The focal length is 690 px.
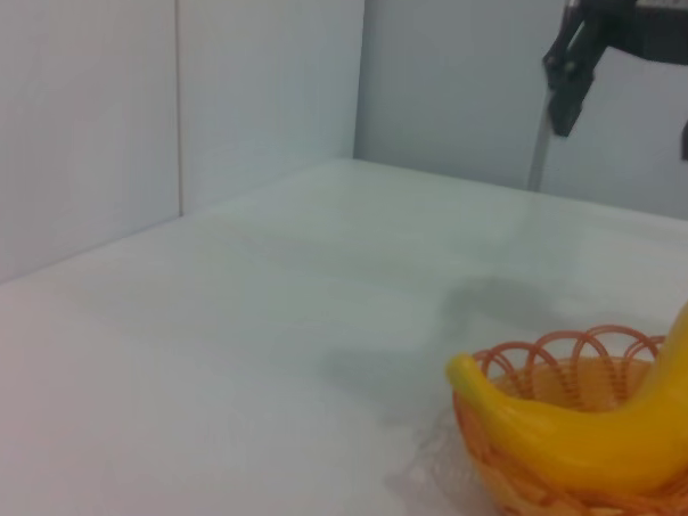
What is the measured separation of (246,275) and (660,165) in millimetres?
555

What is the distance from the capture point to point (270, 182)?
0.799 meters

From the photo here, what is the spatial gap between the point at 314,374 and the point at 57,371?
0.144 meters

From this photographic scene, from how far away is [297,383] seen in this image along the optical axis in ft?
1.300

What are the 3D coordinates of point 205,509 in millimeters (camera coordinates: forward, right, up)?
(296, -59, -107)

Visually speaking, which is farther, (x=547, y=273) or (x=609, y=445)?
(x=547, y=273)

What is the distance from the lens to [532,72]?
87.5 cm

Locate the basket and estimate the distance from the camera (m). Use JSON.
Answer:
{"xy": [526, 506], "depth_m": 0.277}

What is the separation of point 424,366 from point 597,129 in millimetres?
551

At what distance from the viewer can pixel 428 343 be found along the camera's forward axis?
454 millimetres

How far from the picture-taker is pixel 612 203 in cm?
87.3

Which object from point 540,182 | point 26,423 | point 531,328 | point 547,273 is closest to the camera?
point 26,423

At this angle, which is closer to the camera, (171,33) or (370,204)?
(171,33)

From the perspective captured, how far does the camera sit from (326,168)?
884mm

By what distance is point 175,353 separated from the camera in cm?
41.8

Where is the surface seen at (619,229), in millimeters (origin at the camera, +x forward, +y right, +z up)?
(720, 281, 29)

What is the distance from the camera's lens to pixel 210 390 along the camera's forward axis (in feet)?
1.256

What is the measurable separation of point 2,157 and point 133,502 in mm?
285
